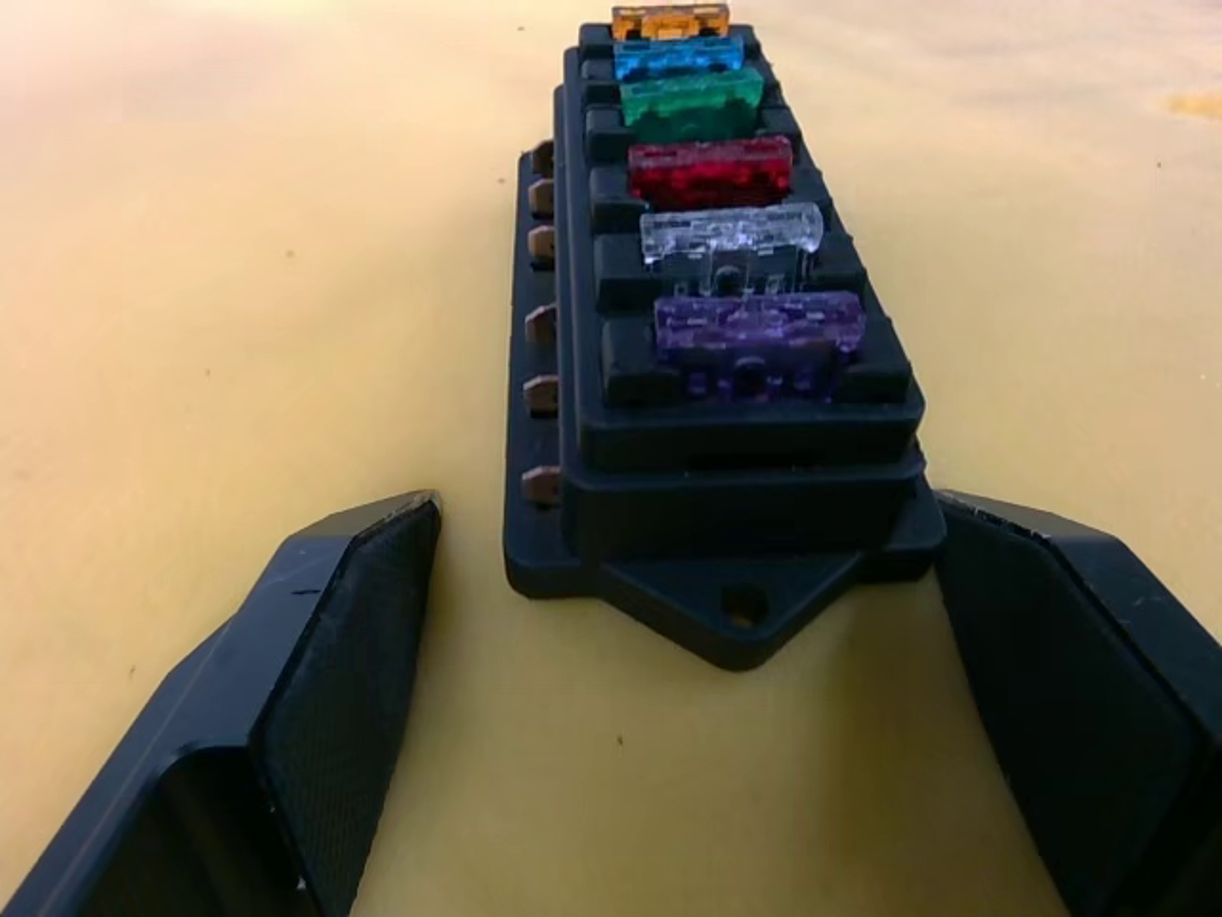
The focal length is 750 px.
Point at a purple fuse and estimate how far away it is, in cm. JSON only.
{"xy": [745, 348], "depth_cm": 8.2}
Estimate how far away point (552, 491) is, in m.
0.095
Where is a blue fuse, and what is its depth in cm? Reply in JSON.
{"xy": [694, 56], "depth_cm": 12.6}
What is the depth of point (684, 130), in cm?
12.0
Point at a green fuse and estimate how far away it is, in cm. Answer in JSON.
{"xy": [701, 106], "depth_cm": 11.8}
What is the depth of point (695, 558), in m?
0.089
